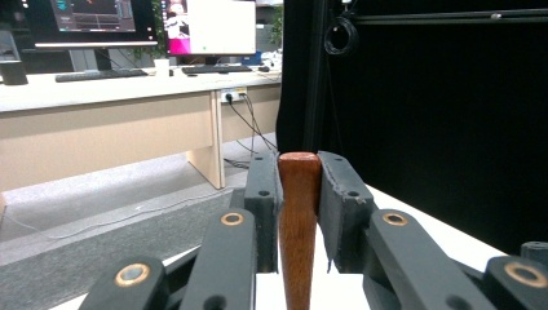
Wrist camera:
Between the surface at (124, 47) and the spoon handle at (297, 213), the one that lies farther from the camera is the surface at (124, 47).
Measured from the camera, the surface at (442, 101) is 111.5 centimetres away.
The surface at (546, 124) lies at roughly 89.6 centimetres from the camera.
